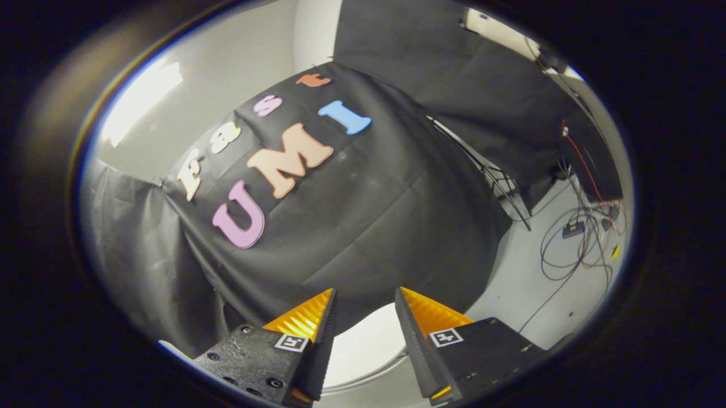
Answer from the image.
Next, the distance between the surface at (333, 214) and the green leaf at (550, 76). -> I don't see any green leaf in this image.
